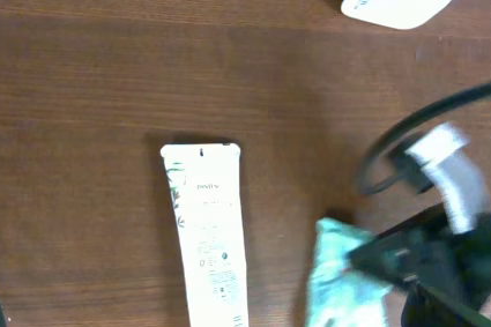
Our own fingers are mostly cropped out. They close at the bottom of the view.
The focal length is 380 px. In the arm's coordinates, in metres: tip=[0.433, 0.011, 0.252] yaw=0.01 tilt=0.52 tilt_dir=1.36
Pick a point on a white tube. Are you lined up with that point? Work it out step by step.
White tube: pixel (202, 164)
Spot straight below the gripper: (159, 230)
Offset right in the image ≈ 0.038 m
Offset up in the image ≈ 0.061 m
Image right, in the arm's axes = (cos(yaw), sin(yaw)) = (cos(0.01), sin(0.01)) = (1.000, 0.010)
Image up, in the arm's axes = (-sin(yaw), cos(yaw)) = (-0.010, 1.000)
Move = offset right × image right + offset up × image up = 0.038 × (1.000, 0.010) + 0.061 × (-0.010, 1.000) = (0.037, 0.061) m
New position = tip + move = (0.433, 0.011) + (0.037, 0.061) = (0.470, 0.072) m
Length of the move = √(0.037² + 0.061²) = 0.071 m
Lined up (within 0.02 m)? 0.071 ≥ 0.02, so no
